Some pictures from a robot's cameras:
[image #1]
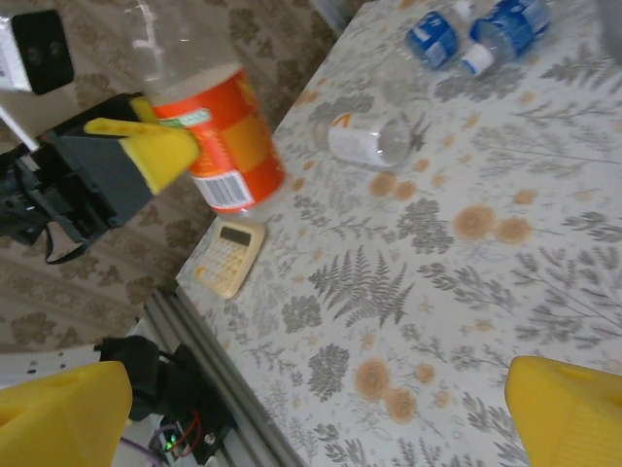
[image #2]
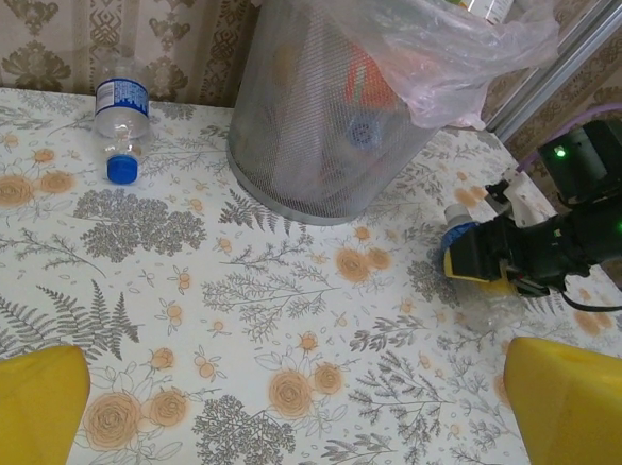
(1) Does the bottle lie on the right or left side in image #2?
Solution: left
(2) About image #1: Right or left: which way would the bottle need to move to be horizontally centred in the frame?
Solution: right
